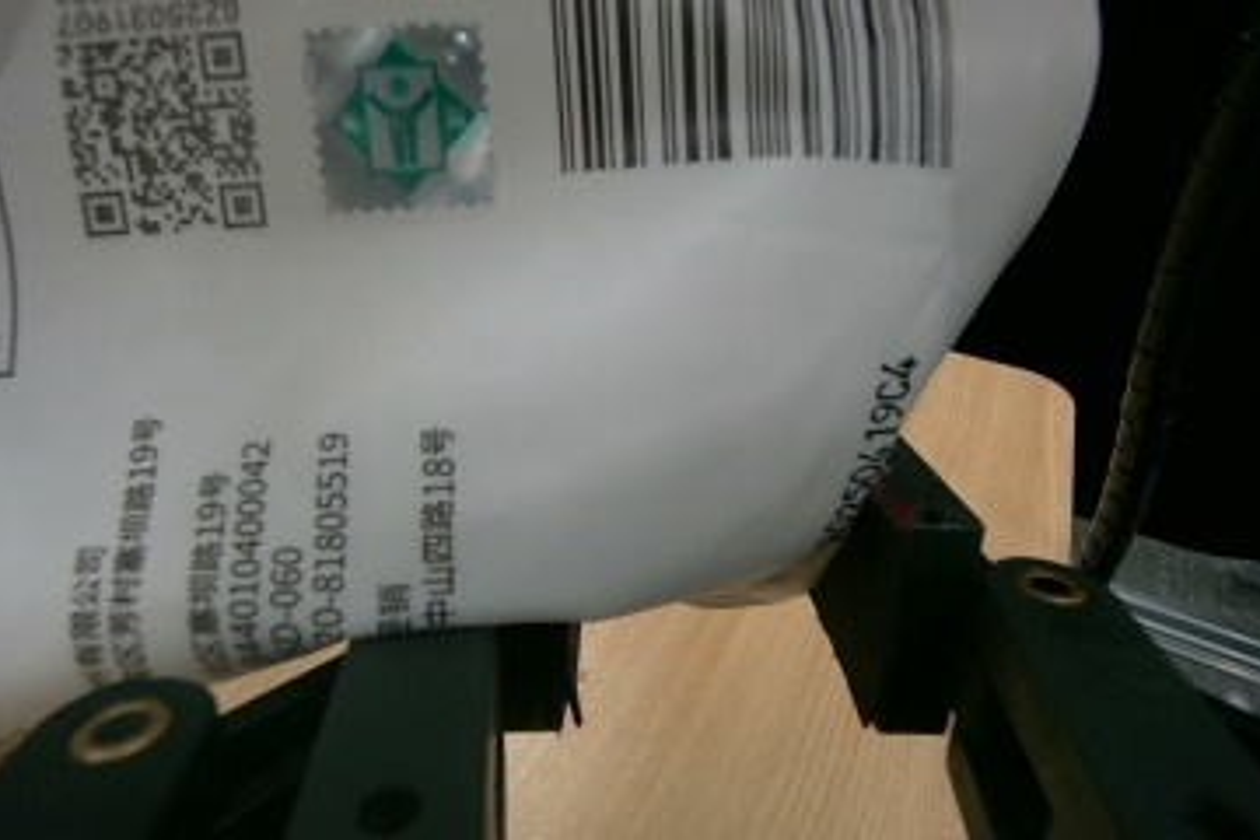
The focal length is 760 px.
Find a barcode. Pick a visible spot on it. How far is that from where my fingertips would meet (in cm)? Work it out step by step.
Where the fingertips would meet: pixel (684, 471), depth: about 11.4 cm
Barcode: pixel (698, 78), depth: about 6.1 cm
Forward = object depth - fingertip depth = 6.1 - 11.4 = -5.3 cm
Right of the fingertips: about -0.3 cm
Down from the fingertips: about -3.5 cm
Distance = sqrt(forward^2 + right^2 + down^2) = sqrt((-5.3)^2 + (-0.3)^2 + (-3.5)^2) = 6.4 cm
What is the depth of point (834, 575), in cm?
8.6
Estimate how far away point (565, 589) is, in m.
0.066
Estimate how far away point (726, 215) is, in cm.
6.2
